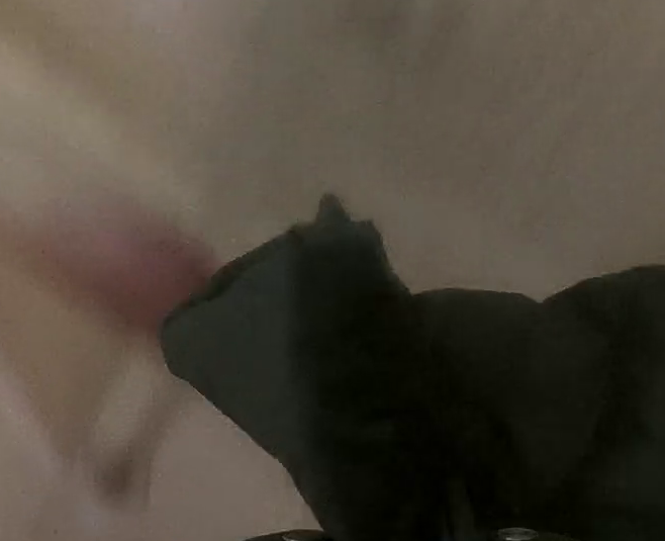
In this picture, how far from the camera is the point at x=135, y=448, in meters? Estimated at 0.606 meters.
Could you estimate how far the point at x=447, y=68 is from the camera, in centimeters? It's about 37.8 centimeters away.
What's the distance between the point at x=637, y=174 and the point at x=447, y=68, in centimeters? My estimate is 11.5 centimeters.
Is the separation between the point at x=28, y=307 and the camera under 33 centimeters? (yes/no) no
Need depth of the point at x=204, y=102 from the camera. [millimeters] Somewhere near 420 millimeters.
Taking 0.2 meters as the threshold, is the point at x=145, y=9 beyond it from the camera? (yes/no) yes
